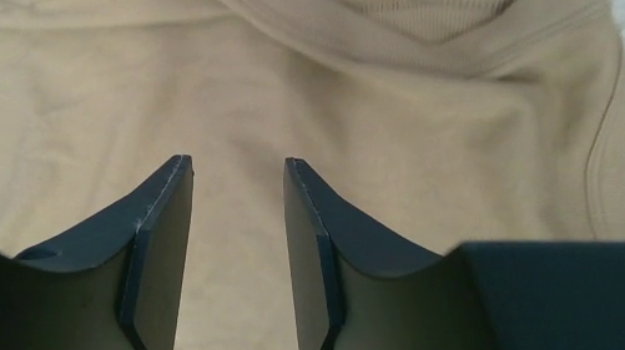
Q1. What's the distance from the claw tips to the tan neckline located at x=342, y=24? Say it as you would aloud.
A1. One hundred twenty millimetres.

